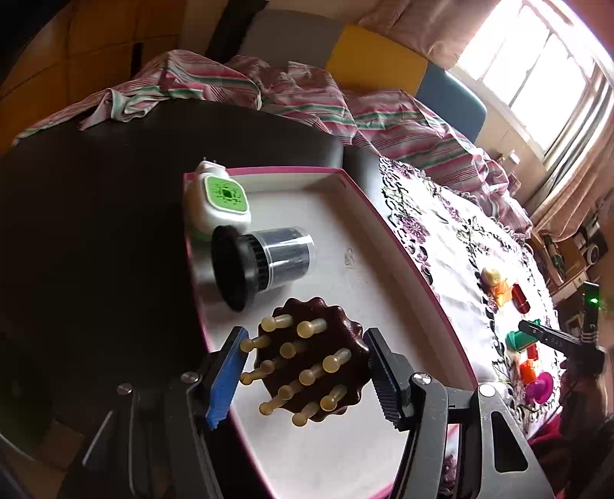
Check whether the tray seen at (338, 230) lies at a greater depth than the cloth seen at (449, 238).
Nope
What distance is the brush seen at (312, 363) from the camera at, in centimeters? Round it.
10 cm
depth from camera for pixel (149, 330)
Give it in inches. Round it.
6 in
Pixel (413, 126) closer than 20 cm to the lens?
Nope
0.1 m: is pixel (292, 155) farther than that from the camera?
Yep
